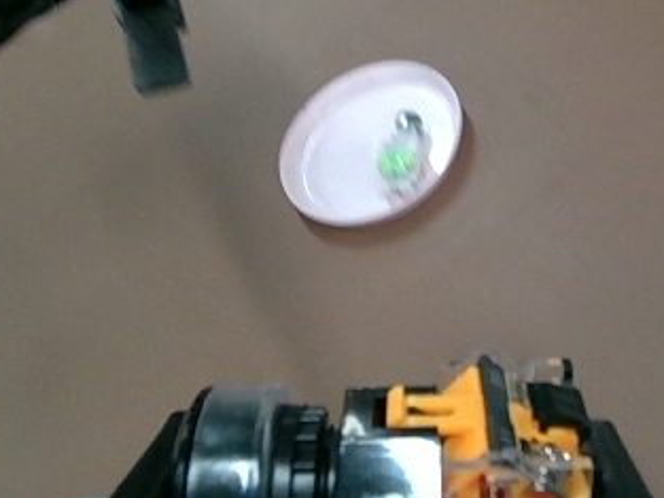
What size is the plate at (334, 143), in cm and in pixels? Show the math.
Real size ≈ 18.6 cm
Edge pixels: (285, 187), (456, 102)
Apparent size = √((456 - 285)² + (187 - 102)²) = 191 px
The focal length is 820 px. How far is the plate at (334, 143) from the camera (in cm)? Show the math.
Depth = focal length · real size / apparent size = 820 · 18.6 / 191 = 79.9 cm
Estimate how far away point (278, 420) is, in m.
0.136
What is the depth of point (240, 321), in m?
0.740
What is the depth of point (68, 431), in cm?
73.1
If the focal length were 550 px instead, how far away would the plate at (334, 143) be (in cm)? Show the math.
Depth = focal length · real size / apparent size = 550 · 18.6 / 191 = 53.6 cm
